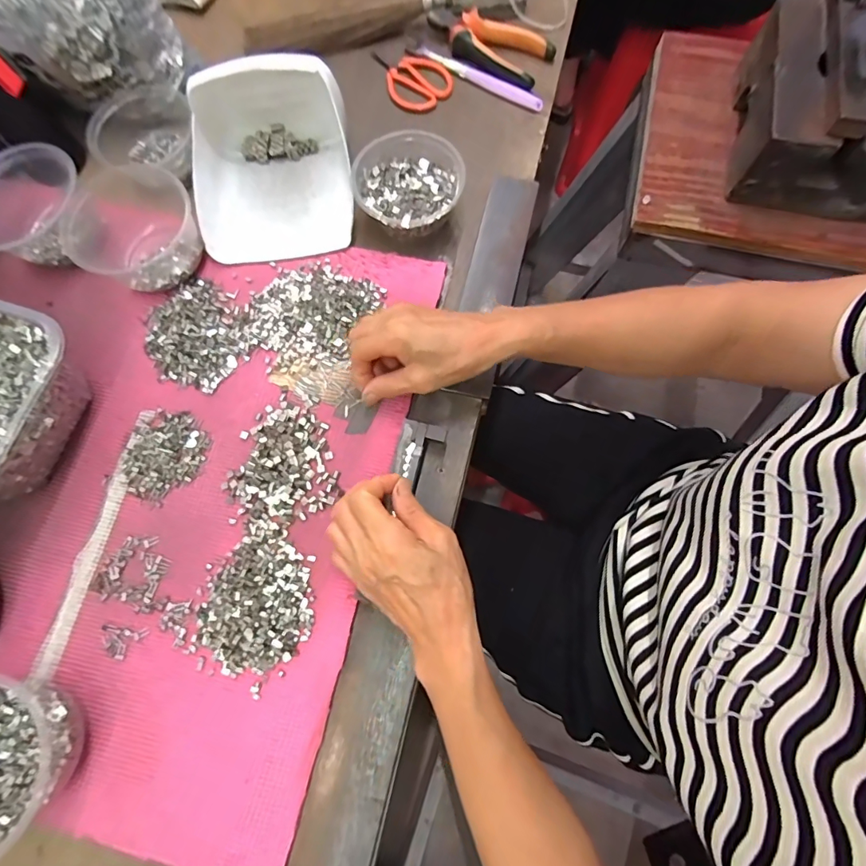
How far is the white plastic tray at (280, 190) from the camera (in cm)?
43.5
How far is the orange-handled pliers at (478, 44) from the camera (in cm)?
52.1
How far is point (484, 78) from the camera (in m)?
0.511
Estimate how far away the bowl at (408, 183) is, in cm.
44.7
